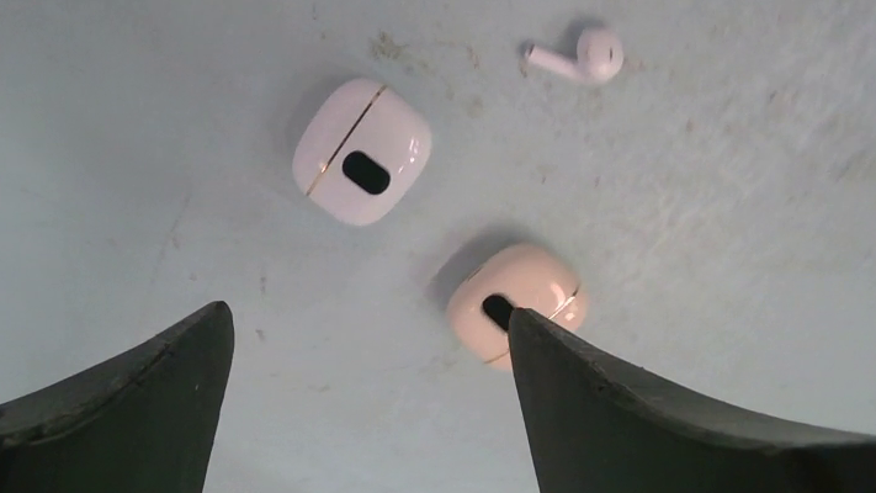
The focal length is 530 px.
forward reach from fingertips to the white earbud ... 8.0 cm.
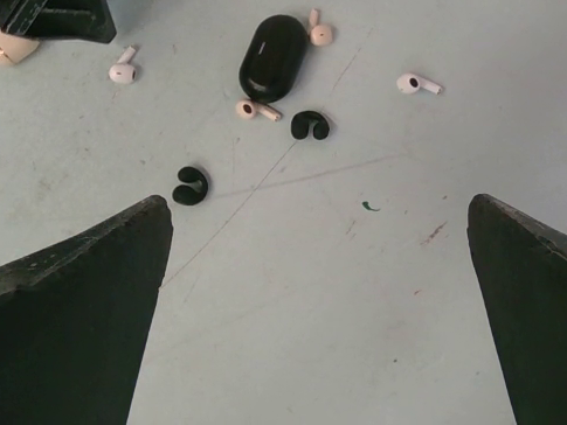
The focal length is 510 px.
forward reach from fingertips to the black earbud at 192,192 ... 11.0 cm.
